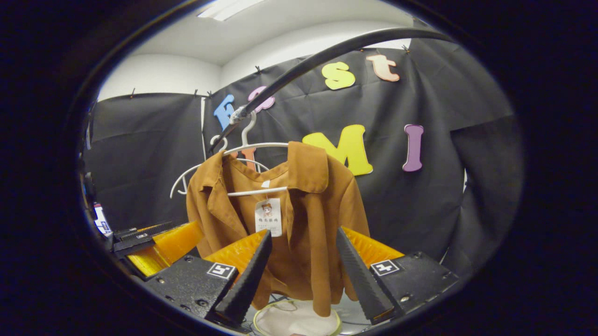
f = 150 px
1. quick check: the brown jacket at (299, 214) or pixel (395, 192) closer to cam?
The closer one is the brown jacket at (299, 214).
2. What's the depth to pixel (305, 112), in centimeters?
I'd say 78.7 centimeters.
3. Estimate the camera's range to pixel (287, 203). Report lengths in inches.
The depth is 9.1 inches.
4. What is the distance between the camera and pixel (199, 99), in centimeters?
About 85.7 centimeters.
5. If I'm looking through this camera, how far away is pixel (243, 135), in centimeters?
Its depth is about 26.3 centimeters.
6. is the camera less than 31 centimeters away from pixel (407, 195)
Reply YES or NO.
NO
